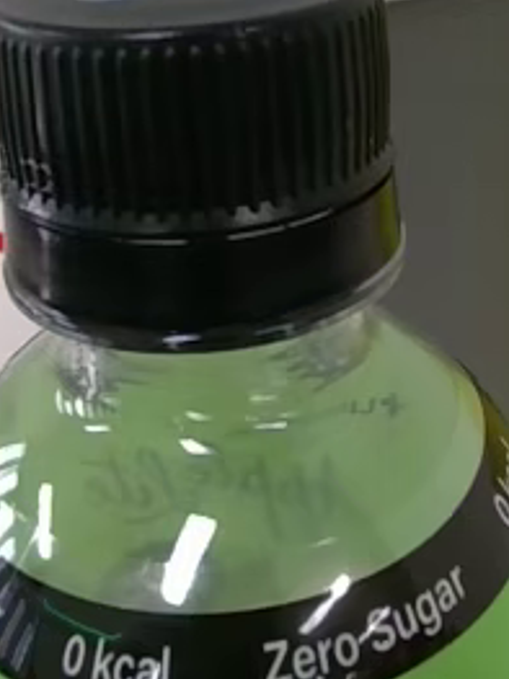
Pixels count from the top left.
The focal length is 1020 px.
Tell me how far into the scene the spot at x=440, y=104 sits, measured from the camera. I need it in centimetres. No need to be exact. roughly 27 centimetres
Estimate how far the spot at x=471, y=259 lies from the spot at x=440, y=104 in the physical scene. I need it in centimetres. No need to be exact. roughly 6 centimetres
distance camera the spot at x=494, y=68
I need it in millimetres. roughly 264 millimetres
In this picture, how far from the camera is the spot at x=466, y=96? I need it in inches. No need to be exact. roughly 11 inches
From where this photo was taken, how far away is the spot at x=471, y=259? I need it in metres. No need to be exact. roughly 0.31 metres
